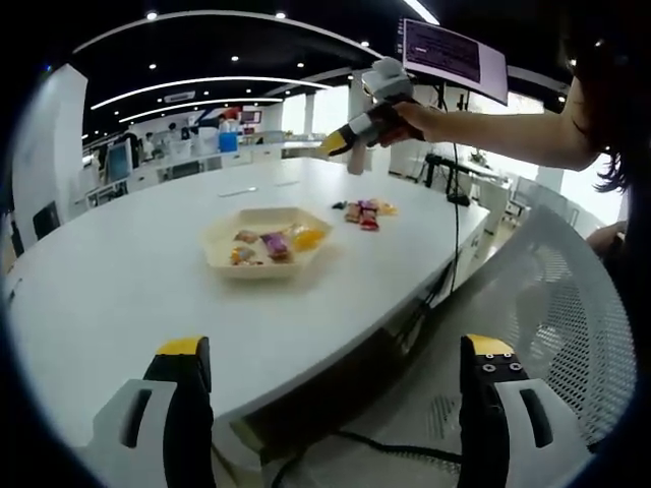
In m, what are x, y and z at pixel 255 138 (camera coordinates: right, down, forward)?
(-1.553, -2.143, 3.690)

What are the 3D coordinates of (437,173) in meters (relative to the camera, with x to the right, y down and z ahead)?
(0.556, -0.393, 1.011)

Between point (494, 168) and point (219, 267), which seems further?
point (494, 168)

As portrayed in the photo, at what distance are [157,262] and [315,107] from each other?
276.33 inches

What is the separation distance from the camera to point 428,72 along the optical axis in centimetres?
67.8

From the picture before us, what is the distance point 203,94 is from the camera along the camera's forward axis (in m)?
4.499

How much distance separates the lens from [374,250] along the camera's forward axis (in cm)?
34.9

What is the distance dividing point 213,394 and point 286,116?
25.676ft

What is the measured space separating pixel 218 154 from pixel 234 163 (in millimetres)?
239

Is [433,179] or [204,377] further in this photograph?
[433,179]

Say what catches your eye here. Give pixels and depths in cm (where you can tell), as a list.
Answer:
- white table (122, 275)
- grey mesh chair (565, 305)
- cream hexagonal tray (222, 236): 33.6 cm

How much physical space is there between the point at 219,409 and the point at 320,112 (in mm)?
7058

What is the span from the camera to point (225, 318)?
20.4 centimetres

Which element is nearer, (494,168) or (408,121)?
(408,121)

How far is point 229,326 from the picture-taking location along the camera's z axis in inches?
7.67

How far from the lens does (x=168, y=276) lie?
0.818ft

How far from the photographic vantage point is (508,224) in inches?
111.66

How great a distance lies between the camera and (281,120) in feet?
20.481
